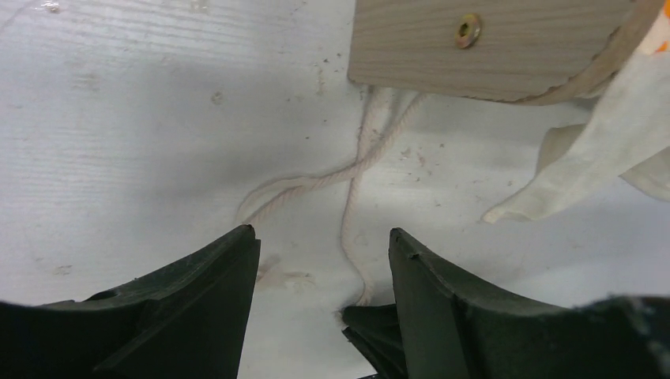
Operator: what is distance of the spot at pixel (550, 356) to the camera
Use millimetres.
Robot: 42 millimetres
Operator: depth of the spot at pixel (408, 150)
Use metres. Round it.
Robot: 0.25 metres
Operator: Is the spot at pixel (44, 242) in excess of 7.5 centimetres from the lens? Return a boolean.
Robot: True
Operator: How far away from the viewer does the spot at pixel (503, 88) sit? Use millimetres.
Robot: 112 millimetres
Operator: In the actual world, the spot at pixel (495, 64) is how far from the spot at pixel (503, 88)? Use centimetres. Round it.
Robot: 1 centimetre
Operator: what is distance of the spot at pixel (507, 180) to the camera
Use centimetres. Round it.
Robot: 31 centimetres
